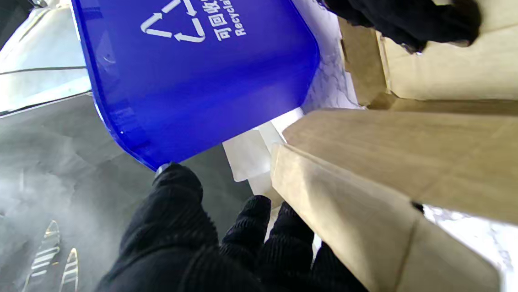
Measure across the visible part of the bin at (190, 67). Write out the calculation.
Real size ≈ 24.7 cm
Edges: (89, 79), (307, 25)
Apparent size = √((307 − 89)² + (79 − 25)²) = 225 px
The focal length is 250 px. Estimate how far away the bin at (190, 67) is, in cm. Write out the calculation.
Depth = focal length × real size / apparent size = 250 × 24.7 / 225 = 27.4 cm
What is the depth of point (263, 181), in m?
0.796
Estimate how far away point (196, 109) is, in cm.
27.5
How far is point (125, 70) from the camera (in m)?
0.253
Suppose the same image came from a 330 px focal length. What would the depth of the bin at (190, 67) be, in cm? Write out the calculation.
Depth = focal length × real size / apparent size = 330 × 24.7 / 225 = 36.2 cm
